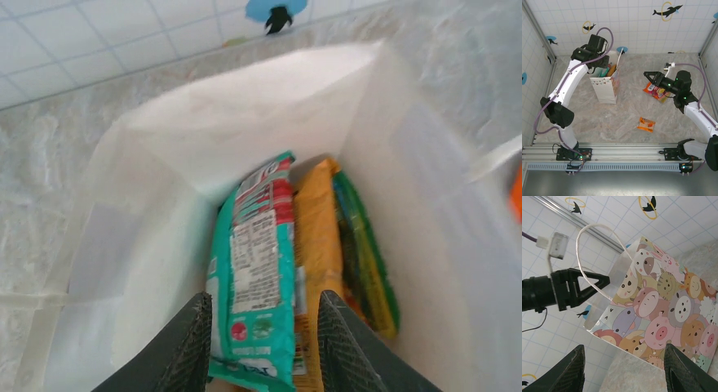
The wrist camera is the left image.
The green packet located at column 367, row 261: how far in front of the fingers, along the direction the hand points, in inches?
About 5 inches.

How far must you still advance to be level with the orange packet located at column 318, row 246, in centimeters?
About 10 centimeters.

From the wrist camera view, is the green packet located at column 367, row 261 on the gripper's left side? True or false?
False.

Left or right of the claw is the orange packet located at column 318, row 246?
Right.

